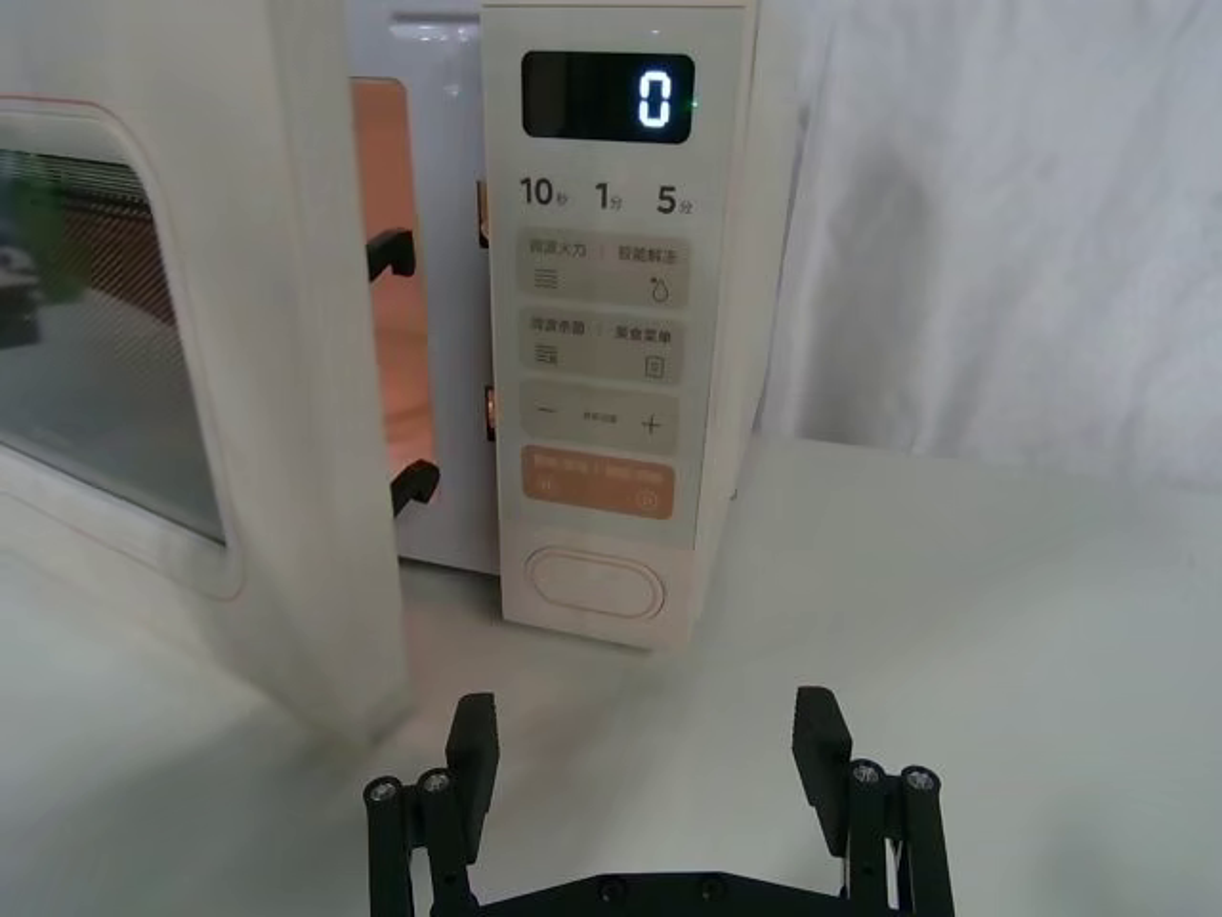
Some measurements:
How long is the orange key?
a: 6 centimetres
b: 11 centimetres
a: 6 centimetres
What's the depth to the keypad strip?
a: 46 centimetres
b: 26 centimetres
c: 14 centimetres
b: 26 centimetres
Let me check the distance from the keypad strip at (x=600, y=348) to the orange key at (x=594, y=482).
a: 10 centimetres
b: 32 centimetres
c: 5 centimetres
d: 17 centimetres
c: 5 centimetres
